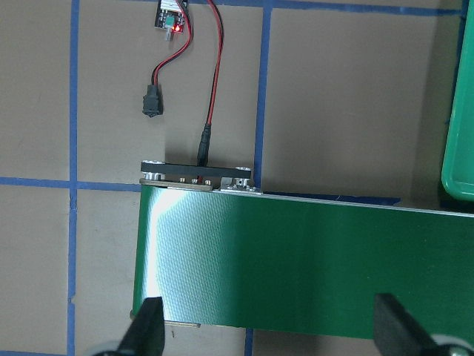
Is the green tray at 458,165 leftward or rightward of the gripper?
Right
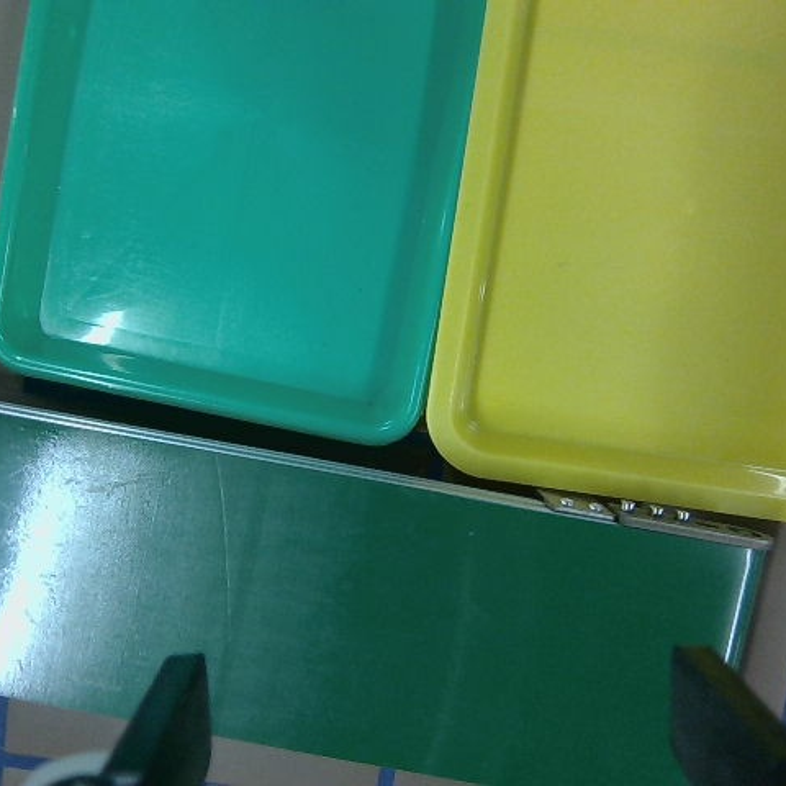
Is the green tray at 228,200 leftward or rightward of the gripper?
Left
